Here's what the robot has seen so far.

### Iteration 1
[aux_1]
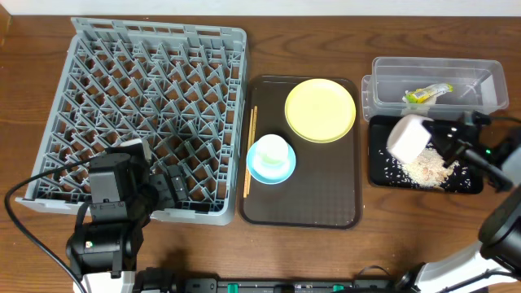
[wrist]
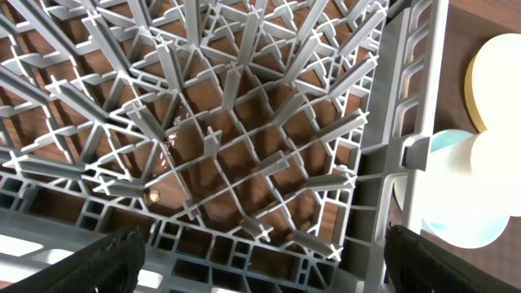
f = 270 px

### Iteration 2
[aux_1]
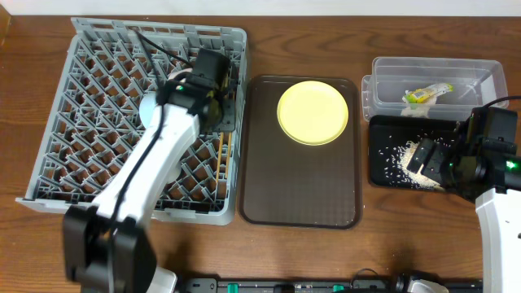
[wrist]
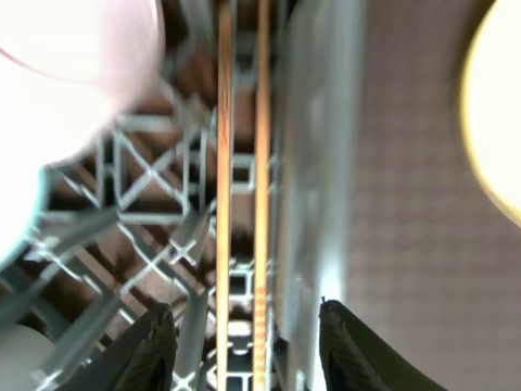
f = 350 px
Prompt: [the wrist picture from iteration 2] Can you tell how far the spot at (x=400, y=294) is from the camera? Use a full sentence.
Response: The spot at (x=400, y=294) sits 9.4 inches from the camera.

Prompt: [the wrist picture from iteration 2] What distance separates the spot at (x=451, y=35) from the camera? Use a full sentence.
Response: The camera sees the spot at (x=451, y=35) at a depth of 8.7 inches.

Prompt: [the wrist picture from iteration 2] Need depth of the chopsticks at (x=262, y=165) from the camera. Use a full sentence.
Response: The depth of the chopsticks at (x=262, y=165) is 8.2 inches.

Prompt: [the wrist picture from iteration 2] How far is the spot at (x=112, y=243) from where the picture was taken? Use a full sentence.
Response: The photo places the spot at (x=112, y=243) at a depth of 8.4 inches.

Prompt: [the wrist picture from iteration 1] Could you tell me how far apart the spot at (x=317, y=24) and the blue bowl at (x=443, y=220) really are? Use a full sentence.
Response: Going straight from the spot at (x=317, y=24) to the blue bowl at (x=443, y=220) covers 10.3 inches.

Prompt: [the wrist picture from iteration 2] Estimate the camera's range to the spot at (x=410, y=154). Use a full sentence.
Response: Measured from the camera, the spot at (x=410, y=154) is 9.0 inches away.

